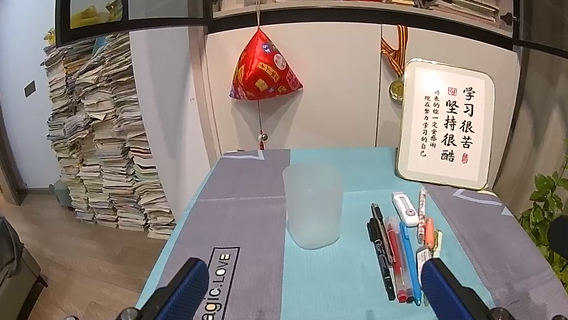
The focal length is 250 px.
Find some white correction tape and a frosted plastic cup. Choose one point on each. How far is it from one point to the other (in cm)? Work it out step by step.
White correction tape: pixel (404, 209), depth ≈ 37.7 cm
Frosted plastic cup: pixel (313, 206), depth ≈ 29.4 cm
Offset in the image plane ≈ 14.0 cm
Depth offset = 37.7 - 29.4 = 8.3 cm
Total distance = √(offset in the image plane² + depth offset²) = √(14.0² + 8.3²) = 16.3 cm
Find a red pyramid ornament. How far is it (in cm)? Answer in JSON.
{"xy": [263, 69], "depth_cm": 55.5}
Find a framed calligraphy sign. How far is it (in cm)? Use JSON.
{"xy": [445, 130], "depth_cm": 43.9}
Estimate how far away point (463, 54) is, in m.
0.625
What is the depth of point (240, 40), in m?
0.626
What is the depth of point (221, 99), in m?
0.724
